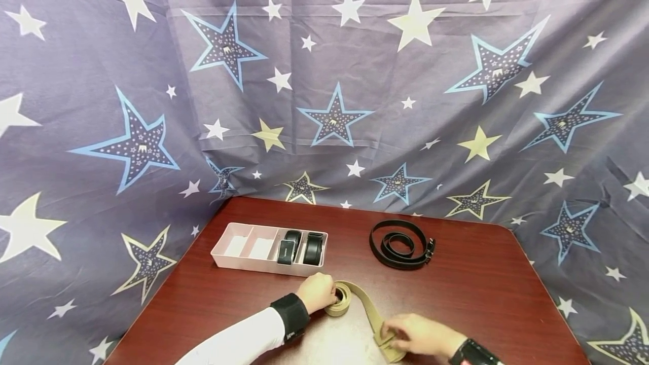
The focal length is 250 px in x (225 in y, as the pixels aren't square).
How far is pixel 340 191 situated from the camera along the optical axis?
86.6cm

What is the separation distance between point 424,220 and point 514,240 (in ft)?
0.914

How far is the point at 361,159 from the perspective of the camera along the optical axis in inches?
29.20

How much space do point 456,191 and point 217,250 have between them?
28.00 inches

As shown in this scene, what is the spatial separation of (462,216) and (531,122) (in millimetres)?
394

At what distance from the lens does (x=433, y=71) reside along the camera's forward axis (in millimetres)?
569

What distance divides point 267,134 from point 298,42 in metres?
0.280

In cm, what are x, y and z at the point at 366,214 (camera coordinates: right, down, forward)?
(10.7, 12.7, 88.0)

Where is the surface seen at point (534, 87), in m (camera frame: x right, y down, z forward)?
(0.452, -0.240, 0.563)

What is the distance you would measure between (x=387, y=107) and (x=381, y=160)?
16.0cm

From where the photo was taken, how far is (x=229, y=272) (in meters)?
0.662

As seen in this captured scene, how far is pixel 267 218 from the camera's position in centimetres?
81.0

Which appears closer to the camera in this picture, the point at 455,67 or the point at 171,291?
the point at 455,67

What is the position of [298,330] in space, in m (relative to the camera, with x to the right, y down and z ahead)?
(-0.071, 0.311, 0.469)

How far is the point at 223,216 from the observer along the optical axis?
80.5cm

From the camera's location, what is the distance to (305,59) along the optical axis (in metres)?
0.559

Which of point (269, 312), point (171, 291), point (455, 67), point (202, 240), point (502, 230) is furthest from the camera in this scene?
point (502, 230)

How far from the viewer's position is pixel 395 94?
0.626m

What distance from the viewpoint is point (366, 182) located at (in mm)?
823

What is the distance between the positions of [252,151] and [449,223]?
2.327 ft

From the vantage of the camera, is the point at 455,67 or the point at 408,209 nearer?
the point at 455,67

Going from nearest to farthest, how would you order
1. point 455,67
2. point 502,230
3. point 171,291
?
point 455,67 → point 171,291 → point 502,230

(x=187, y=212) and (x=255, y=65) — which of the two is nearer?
(x=255, y=65)
